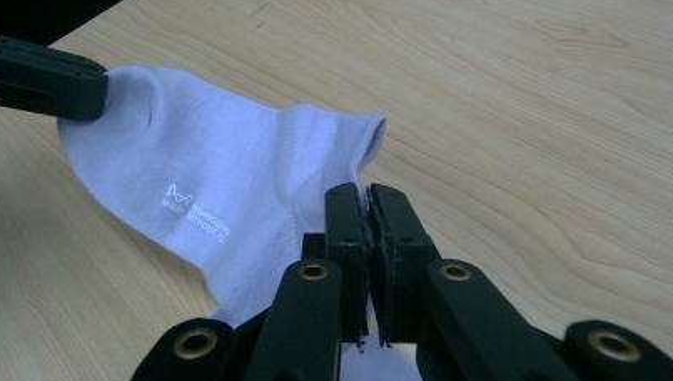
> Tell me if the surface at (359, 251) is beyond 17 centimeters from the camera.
No
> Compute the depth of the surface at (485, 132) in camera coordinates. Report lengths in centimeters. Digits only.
21.7
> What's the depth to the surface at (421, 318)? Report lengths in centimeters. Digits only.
7.6
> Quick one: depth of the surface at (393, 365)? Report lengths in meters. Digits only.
0.152
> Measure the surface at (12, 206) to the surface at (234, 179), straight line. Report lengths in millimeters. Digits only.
185
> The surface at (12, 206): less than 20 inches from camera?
Yes
